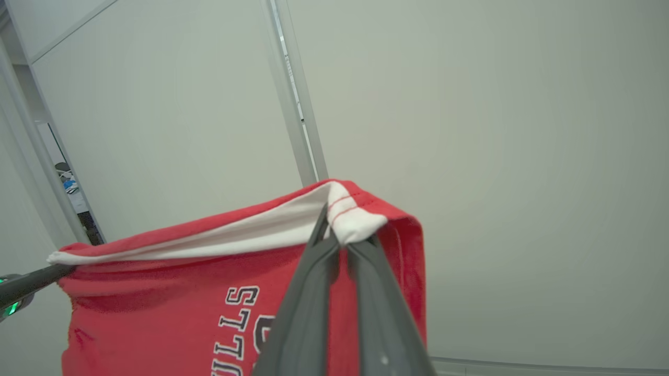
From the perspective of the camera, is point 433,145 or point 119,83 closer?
point 433,145

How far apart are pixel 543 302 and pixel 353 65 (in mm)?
581

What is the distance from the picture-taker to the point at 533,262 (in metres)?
0.474

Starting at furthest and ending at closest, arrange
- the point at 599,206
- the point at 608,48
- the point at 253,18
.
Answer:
the point at 253,18 → the point at 599,206 → the point at 608,48

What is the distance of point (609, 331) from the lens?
1.515 ft

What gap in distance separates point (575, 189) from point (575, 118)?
11.7cm

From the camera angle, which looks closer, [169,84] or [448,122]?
[448,122]

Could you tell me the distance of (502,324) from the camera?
20.83 inches

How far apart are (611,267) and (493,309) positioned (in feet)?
0.711

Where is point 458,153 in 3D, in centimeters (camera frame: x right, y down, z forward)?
(22.1, -6.1, 46.1)

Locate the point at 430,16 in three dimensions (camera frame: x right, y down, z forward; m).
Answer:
(0.157, -0.278, 0.415)

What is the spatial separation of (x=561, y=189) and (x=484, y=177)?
0.121 m

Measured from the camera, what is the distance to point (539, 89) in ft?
1.302

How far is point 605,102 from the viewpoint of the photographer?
0.374 metres

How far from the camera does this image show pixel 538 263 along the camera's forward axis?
18.57 inches

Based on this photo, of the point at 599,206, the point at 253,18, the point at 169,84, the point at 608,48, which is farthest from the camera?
the point at 169,84

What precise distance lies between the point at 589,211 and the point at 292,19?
0.621 m

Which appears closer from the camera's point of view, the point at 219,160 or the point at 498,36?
the point at 498,36

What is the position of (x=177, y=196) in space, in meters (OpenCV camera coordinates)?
(-0.412, 0.022, 0.675)

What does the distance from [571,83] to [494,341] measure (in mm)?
518

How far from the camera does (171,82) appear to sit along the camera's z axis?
0.580 m

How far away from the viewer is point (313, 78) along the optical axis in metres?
0.496

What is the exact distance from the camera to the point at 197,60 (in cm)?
54.7
